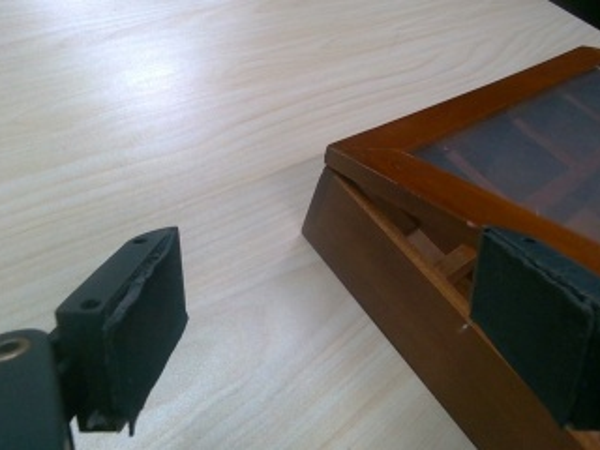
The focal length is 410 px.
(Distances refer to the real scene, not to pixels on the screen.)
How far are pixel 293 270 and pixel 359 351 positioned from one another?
1.99 inches

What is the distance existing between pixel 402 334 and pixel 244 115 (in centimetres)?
17.3

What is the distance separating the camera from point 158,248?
7.9 cm

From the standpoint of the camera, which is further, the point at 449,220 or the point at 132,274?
the point at 449,220

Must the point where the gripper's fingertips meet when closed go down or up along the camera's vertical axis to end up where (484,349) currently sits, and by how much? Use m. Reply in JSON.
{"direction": "down", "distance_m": 0.037}

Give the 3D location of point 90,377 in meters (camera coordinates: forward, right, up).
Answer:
(0.063, -0.033, -0.024)

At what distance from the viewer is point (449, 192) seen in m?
0.159

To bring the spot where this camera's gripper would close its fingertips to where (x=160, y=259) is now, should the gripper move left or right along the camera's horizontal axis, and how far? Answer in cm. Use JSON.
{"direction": "left", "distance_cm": 3.3}

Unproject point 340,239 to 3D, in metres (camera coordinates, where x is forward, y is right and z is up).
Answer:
(0.197, 0.019, -0.007)

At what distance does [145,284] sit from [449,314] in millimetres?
124

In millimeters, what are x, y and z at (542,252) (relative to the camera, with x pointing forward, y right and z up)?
(83, 49, -5)

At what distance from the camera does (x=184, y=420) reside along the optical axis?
0.158 metres

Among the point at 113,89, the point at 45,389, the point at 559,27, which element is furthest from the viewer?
the point at 559,27

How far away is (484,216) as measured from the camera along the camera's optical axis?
0.144 metres

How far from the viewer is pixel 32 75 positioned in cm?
25.4

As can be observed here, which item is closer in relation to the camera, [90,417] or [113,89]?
[90,417]

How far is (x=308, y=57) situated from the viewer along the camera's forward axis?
333 mm

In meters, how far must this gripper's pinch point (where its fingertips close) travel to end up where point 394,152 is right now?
0.086

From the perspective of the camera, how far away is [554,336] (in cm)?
7.3

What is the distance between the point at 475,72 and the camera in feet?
1.235

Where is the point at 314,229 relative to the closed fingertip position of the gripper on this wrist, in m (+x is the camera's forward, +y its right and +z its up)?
(0.098, 0.001, 0.005)

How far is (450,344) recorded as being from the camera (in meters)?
0.164

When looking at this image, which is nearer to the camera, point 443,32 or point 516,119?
point 516,119

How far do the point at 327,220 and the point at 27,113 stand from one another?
7.45 inches

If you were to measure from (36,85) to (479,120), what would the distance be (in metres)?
0.267

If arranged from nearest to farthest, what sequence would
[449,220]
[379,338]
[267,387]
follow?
[449,220]
[267,387]
[379,338]

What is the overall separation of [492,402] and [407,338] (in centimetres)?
4.0
